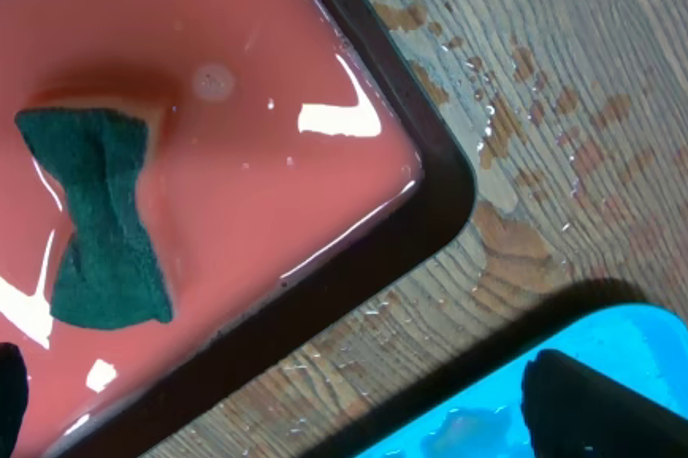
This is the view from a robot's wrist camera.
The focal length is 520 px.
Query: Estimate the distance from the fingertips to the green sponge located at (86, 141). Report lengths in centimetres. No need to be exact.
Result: 12 cm.
